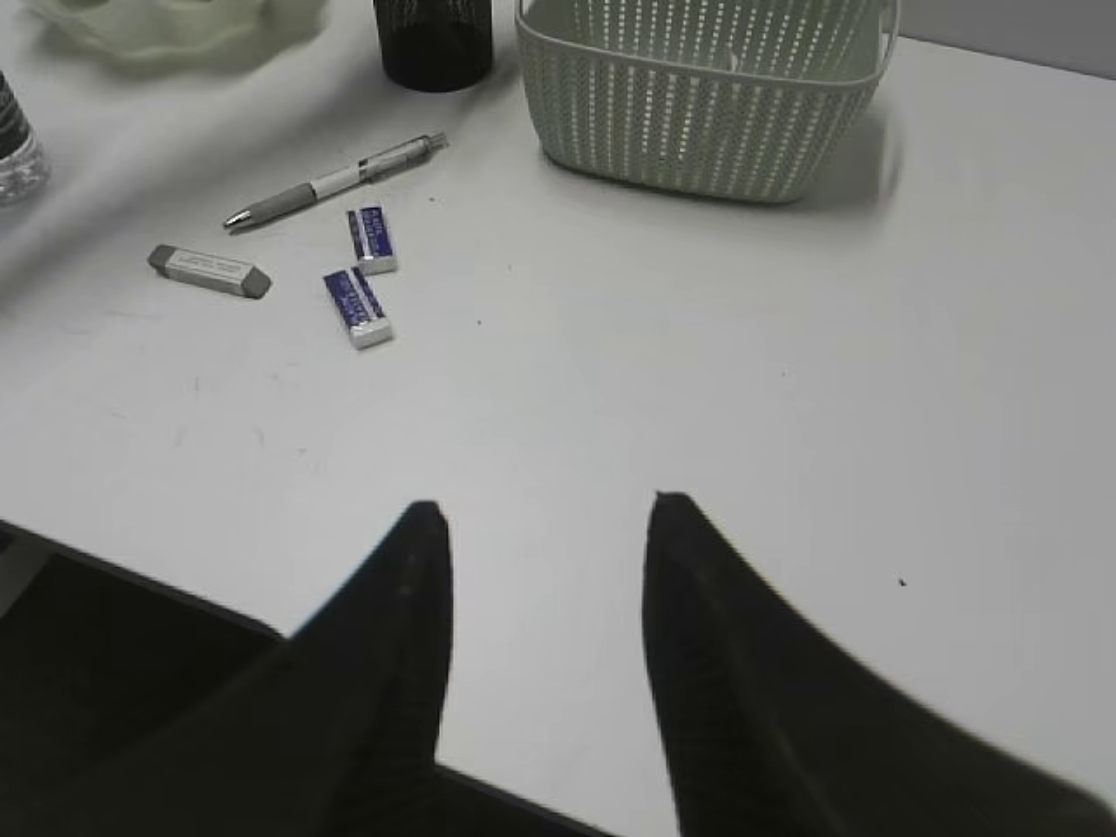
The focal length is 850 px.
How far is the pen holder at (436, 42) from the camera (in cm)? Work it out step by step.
Physical size ≈ 7.3 cm
Opposite edges: (381, 46), (490, 46)
Size in the image = 490 - 381 = 109 px
Distance = focal length × physical size / size in the image = 850 × 7.3 / 109 = 56.9 cm
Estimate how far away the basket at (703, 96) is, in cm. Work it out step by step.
Physical size ≈ 18.7 cm
Opposite edges: (529, 101), (867, 101)
Size in the image = 867 - 529 = 338 px
Distance = focal length × physical size / size in the image = 850 × 18.7 / 338 = 47.0 cm
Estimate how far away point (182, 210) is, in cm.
49.9
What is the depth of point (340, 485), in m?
0.388
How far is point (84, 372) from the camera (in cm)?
42.4
